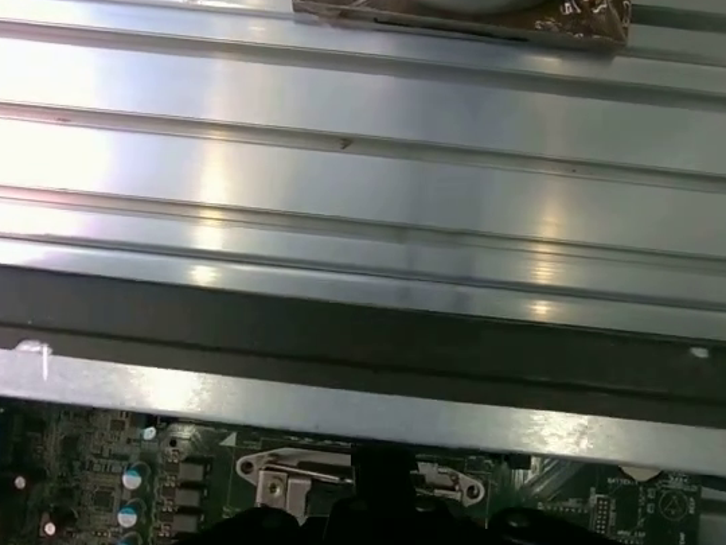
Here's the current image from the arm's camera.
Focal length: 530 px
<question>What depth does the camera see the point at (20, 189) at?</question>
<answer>0.253 m</answer>
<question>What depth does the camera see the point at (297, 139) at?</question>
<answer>0.261 m</answer>
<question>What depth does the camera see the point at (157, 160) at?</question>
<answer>0.257 m</answer>
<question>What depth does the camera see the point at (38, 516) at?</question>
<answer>0.220 m</answer>
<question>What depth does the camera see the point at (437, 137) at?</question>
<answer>0.261 m</answer>
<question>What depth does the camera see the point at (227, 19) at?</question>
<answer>0.259 m</answer>
